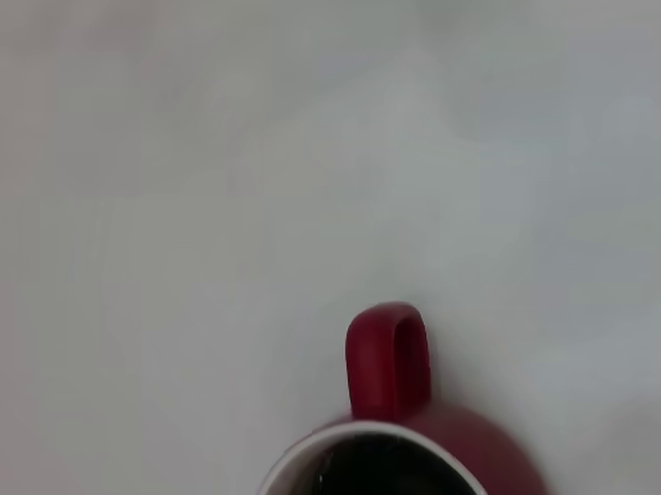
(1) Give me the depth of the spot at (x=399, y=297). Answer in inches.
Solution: 12.9 inches.
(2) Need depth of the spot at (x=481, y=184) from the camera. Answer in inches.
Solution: 12.8 inches.
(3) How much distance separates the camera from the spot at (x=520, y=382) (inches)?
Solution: 12.1 inches.
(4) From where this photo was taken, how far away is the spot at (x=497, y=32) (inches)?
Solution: 13.1 inches.
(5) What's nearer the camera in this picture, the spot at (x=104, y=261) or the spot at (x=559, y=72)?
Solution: The spot at (x=559, y=72).
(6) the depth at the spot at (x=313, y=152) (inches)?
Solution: 13.9 inches.
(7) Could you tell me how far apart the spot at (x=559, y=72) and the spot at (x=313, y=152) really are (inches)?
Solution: 4.1 inches.
